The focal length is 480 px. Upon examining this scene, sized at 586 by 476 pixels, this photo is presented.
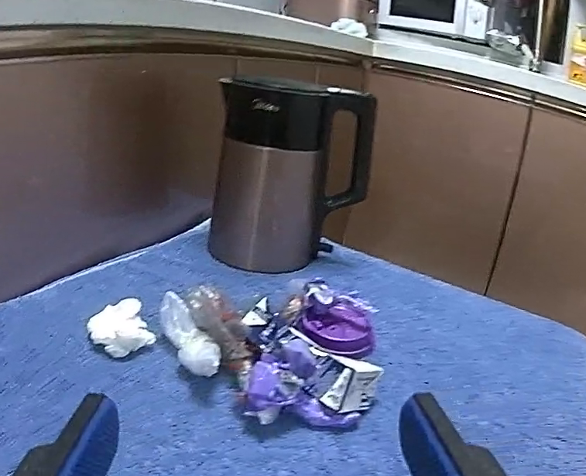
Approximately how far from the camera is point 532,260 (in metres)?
1.13

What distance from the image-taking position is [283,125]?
0.55 metres

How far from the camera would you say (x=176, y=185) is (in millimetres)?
678

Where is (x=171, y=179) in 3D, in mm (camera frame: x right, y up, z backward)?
(-174, 86, -667)

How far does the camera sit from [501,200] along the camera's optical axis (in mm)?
1138

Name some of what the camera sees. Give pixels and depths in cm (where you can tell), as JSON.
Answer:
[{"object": "clear plastic wrapper", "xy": [193, 336]}, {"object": "white crumpled tissue", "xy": [120, 328], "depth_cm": 40.5}, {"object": "purple lid", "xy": [337, 328], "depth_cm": 47.0}, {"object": "brown electric kettle", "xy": [275, 185], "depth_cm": 57.6}, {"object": "small carton", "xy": [352, 382], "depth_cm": 36.2}]

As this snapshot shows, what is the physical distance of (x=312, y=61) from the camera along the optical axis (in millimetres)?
942

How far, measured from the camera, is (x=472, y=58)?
42.52 inches

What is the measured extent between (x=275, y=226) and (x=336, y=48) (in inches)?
23.64

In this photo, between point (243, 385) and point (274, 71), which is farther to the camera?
point (274, 71)

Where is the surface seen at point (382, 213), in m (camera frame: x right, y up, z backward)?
(0.251, 0.070, -1.315)

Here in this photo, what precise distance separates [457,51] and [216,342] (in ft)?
5.13

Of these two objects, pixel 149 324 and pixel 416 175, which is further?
pixel 416 175

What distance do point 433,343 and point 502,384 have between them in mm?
92

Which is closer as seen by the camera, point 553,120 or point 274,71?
point 274,71

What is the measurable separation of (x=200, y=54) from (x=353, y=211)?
2.627ft

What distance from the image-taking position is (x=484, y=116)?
3.626 ft

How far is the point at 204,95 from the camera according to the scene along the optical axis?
2.226 ft
